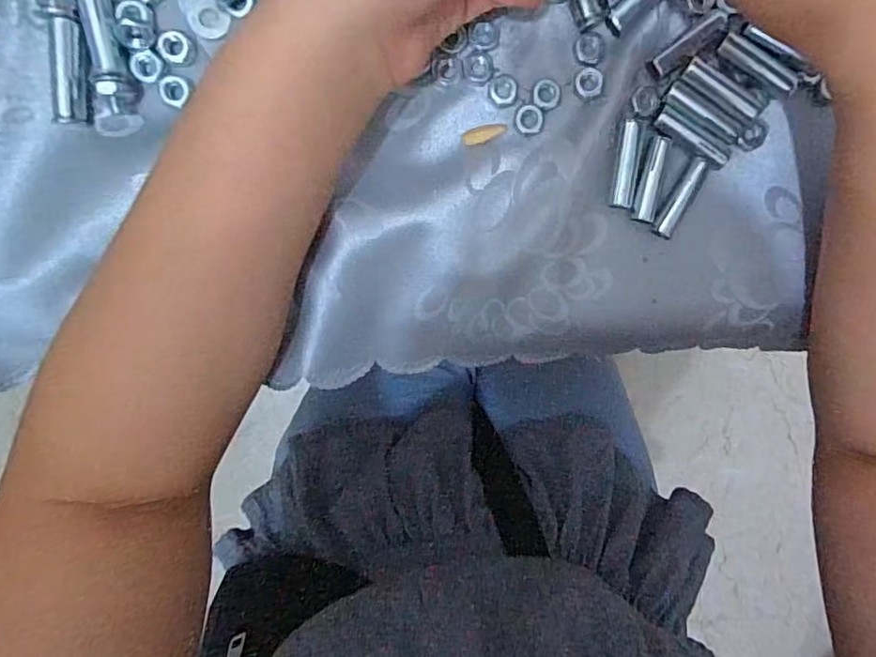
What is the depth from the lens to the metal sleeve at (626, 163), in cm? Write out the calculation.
Edges: (633, 117), (621, 209)
Physical span across the line of sight ≈ 4.3 cm
Span in pixels = sqrt((633 - 621)^2 + (209 - 117)^2) = 93 px
Focal length ≈ 560 px
Depth = focal length * physical span / span in pixels = 560 * 4.3 / 93 = 25.9 cm
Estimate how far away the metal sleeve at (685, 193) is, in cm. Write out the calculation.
Edges: (704, 158), (658, 236)
Physical span across the line of sight ≈ 4.2 cm
Span in pixels = sqrt((704 - 658)^2 + (236 - 158)^2) = 91 px
Depth = focal length * physical span / span in pixels = 560 * 4.2 / 91 = 25.8 cm
